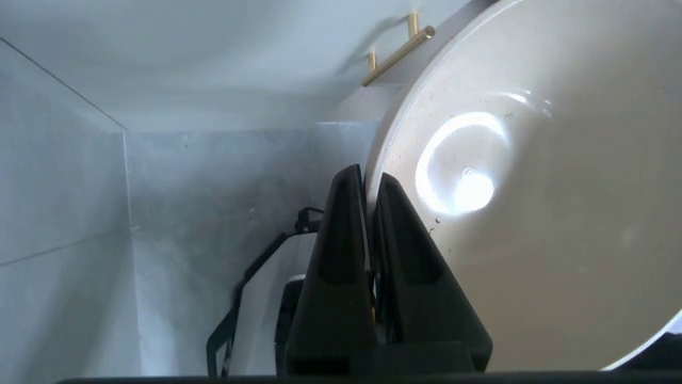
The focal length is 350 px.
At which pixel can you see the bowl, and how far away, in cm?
(533, 182), 16.3 cm

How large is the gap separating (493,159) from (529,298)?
0.065m

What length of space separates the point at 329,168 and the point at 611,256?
2.711 ft

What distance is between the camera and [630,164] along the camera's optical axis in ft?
0.474

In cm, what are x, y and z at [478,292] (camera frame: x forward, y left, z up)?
(15.9, -6.5, -4.5)

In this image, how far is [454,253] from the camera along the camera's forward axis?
0.546ft

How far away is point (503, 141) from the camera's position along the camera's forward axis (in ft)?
0.528

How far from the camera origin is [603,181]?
15.1 centimetres

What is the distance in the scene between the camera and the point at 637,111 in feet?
0.451

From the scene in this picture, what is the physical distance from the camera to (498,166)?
16.5cm

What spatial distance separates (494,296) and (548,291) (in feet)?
0.076

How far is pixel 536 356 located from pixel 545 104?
0.108 meters

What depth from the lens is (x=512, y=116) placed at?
156mm

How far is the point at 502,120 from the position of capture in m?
0.157

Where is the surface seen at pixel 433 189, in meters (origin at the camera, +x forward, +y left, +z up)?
(0.160, -0.044, 0.003)
